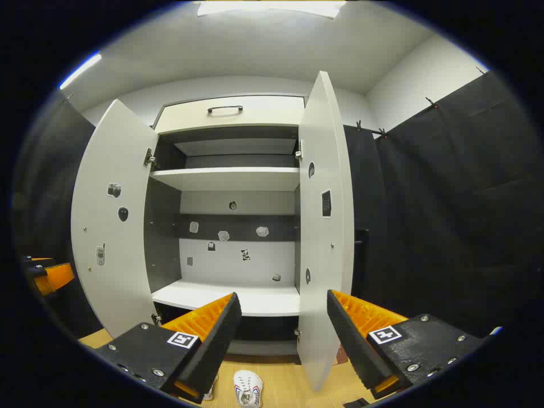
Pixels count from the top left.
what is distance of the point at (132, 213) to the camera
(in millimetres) 424 mm
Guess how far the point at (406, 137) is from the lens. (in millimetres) 881 mm
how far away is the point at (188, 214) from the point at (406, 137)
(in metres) 1.374 m
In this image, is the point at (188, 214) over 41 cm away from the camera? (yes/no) Yes
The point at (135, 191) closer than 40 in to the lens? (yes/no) Yes
